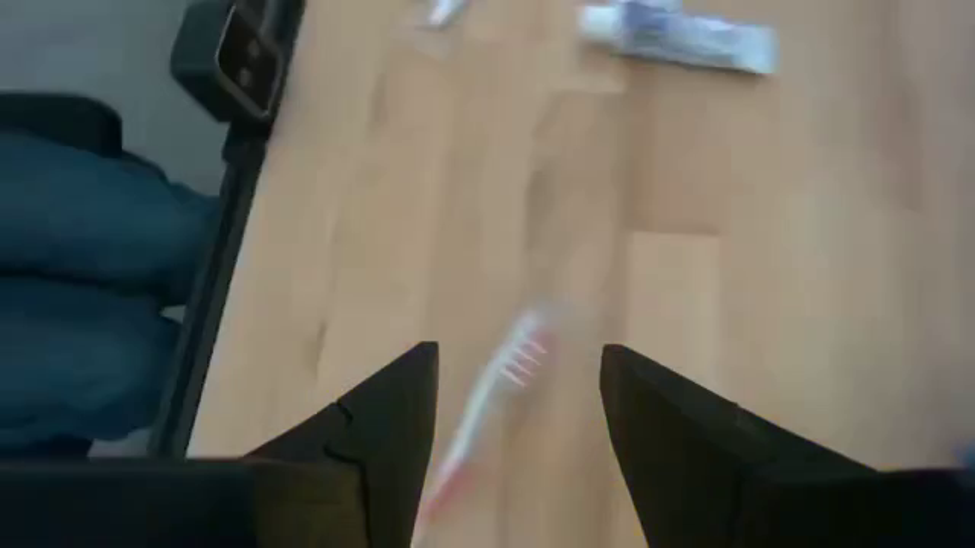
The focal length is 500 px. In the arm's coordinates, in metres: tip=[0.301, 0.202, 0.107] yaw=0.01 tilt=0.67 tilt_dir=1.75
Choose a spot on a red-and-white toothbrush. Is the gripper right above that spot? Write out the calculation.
Red-and-white toothbrush: at (491, 399)
Going straight down, the gripper lands at: (540, 397)
Gap right in the picture ≈ -0.022 m
Gap up in the picture ≈ -0.001 m
Picture right, in the arm's axes = (cos(yaw), sin(yaw)) = (cos(0.01), sin(0.01)) = (1.000, 0.010)
Picture up, in the arm's axes = (-sin(yaw), cos(yaw)) = (-0.010, 1.000)
Move = gap right * picture right + gap up * picture up = -0.022 * (1.000, 0.010) + (-0.001) * (-0.010, 1.000) = (-0.022, -0.001) m
Target = tip + move = (0.301, 0.202) + (-0.022, -0.001) = (0.279, 0.201) m
Distance to move = sqrt((-0.022)^2 + (-0.001)^2) = 0.022 m
Lined up (within 0.02 m)? 0.022 >= 0.02, so no
